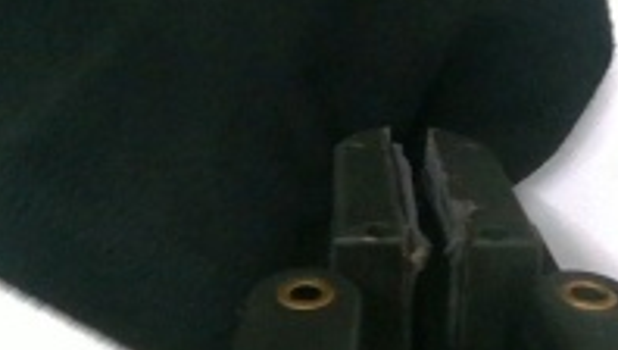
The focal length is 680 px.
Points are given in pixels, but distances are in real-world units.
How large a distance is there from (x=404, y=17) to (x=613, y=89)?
0.04m

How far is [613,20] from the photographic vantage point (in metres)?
0.12

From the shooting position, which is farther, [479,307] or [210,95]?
[210,95]

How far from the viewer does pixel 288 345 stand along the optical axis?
0.07m

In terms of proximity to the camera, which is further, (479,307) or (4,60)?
(4,60)

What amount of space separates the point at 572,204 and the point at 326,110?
0.05 metres

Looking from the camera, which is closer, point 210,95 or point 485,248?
point 485,248

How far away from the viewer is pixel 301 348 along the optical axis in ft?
0.21

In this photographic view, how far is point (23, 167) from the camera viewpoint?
0.12 metres

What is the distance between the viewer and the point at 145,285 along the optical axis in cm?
11.2

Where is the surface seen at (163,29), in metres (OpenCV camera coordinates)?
(-0.027, -0.027, 0.127)

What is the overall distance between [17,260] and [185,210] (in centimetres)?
2.8

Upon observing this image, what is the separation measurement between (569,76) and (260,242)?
0.196 ft

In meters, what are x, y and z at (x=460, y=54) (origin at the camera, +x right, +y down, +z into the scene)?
(0.027, -0.021, 0.119)

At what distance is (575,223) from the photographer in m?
0.12

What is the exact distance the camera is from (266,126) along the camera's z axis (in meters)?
0.12

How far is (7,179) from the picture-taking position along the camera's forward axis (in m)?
0.12

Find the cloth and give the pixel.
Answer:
(70,14)
